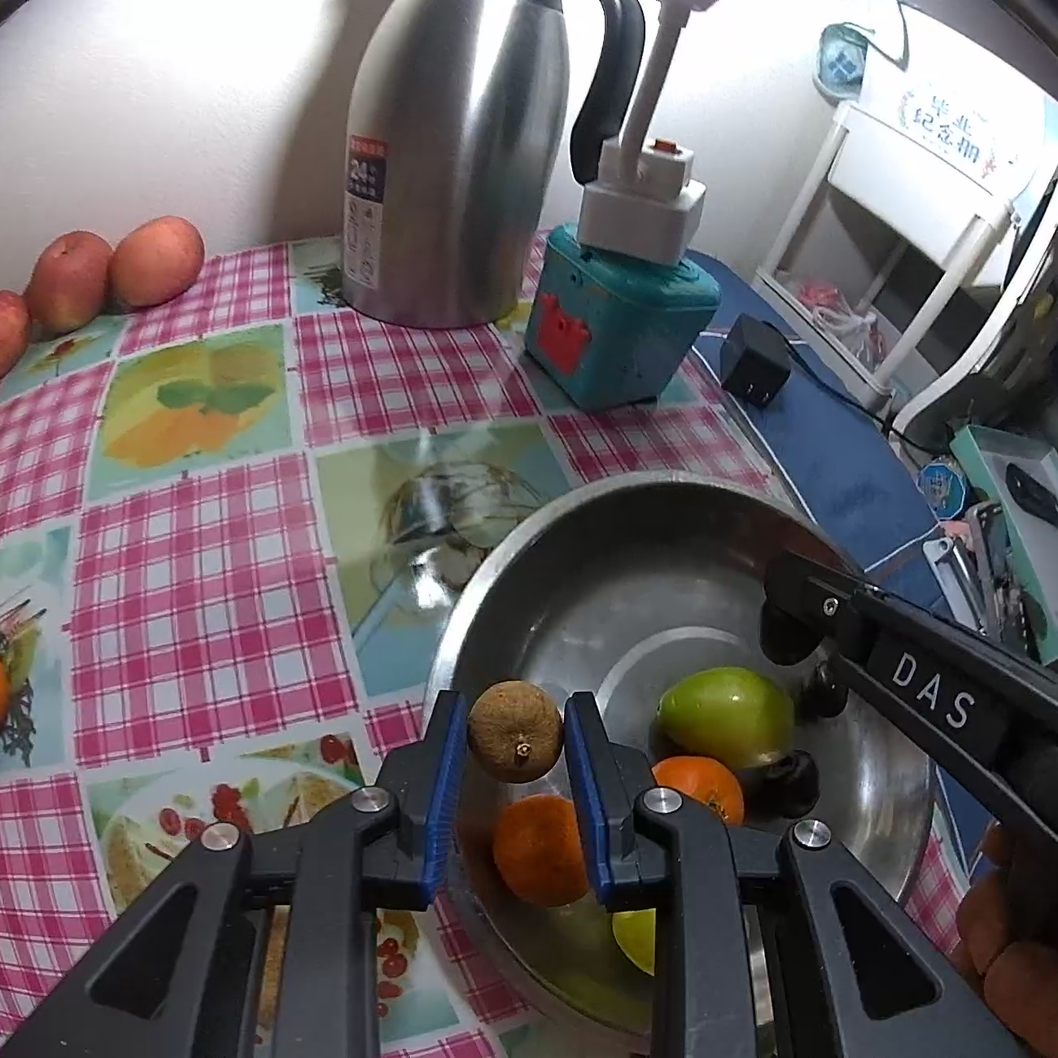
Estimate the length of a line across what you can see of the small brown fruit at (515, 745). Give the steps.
Real size ≈ 2.5 cm
Opposite edges: (515, 680), (515, 783)
Size in pixels = 783 - 680 = 103 px
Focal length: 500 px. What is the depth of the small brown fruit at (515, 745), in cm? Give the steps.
Depth = focal length · real size / size in pixels = 500 · 2.5 / 103 = 12.1 cm
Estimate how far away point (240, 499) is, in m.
0.197
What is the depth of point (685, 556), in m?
0.219
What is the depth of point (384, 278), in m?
0.250
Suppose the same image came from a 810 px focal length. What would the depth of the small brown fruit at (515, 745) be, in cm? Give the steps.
Depth = focal length · real size / size in pixels = 810 · 2.5 / 103 = 19.7 cm
